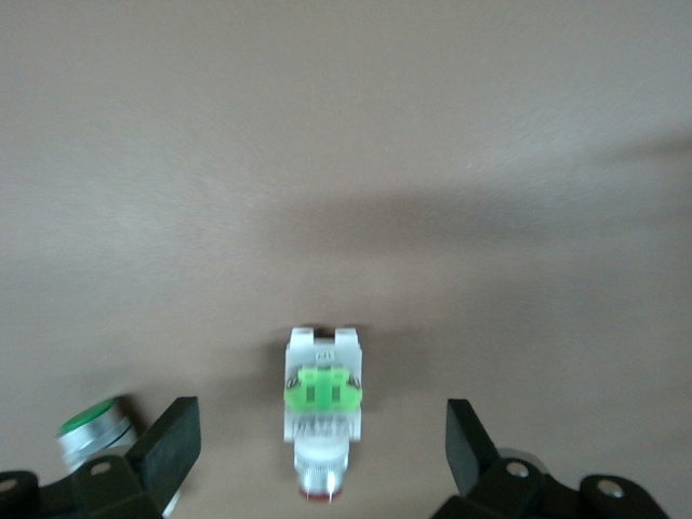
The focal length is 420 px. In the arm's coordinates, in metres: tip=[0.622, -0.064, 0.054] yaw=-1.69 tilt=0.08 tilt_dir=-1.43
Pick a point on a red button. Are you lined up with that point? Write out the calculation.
Red button: pixel (319, 402)
Spot straight below the gripper: (322, 393)
Gap right in the image ≈ -0.002 m
Gap up in the image ≈ -0.004 m
Image right, in the arm's axes = (cos(yaw), sin(yaw)) = (cos(-1.69), sin(-1.69)) = (-0.119, -0.993)
Image up, in the arm's axes = (-sin(yaw), cos(yaw)) = (0.993, -0.119)
Move = gap right × image right + gap up × image up = -0.002 × (-0.119, -0.993) + (-0.004) × (0.993, -0.119) = (-0.004, 0.002) m
Goal = tip + move = (0.622, -0.064) + (-0.004, 0.002) = (0.618, -0.062) m
Distance to move = √((-0.004)² + 0.002²) = 0.004 m
Lined up (within 0.02 m)? 0.004 < 0.02, so yes
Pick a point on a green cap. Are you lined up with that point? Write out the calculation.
Green cap: pixel (87, 418)
Spot straight below the gripper: (322, 393)
Gap right in the image ≈ -0.111 m
Gap up in the image ≈ -0.010 m
Image right, in the arm's axes = (cos(yaw), sin(yaw)) = (cos(-1.69), sin(-1.69)) = (-0.119, -0.993)
Image up, in the arm's axes = (-sin(yaw), cos(yaw)) = (0.993, -0.119)
Move = gap right × image right + gap up × image up = -0.111 × (-0.119, -0.993) + (-0.010) × (0.993, -0.119) = (0.003, 0.111) m
Goal = tip + move = (0.622, -0.064) + (0.003, 0.111) = (0.625, 0.047) m
Distance to move = √(0.003² + 0.111²) = 0.111 m
Lined up (within 0.02 m)? 0.111 ≥ 0.02, so no
